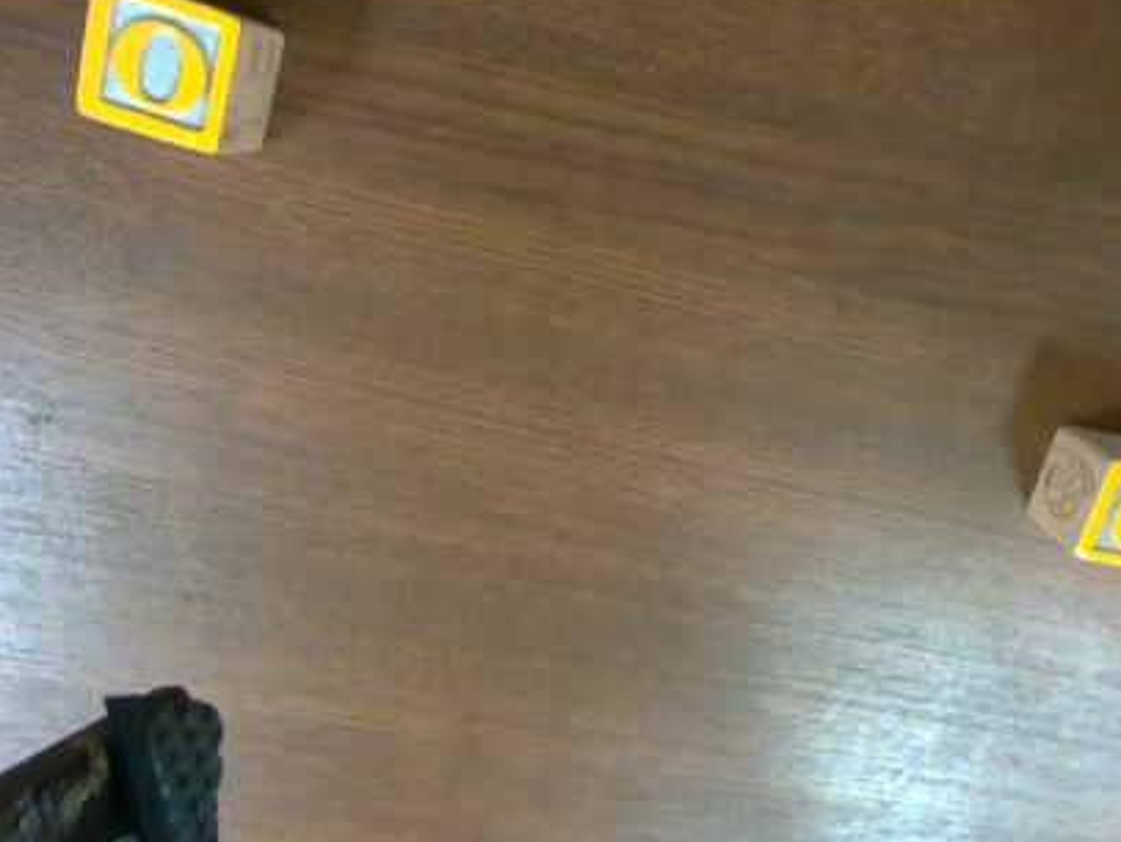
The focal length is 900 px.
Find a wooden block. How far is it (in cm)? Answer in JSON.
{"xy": [178, 73], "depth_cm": 19.4}
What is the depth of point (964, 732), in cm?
30.1
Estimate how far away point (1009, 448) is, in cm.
26.9
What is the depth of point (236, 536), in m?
0.260
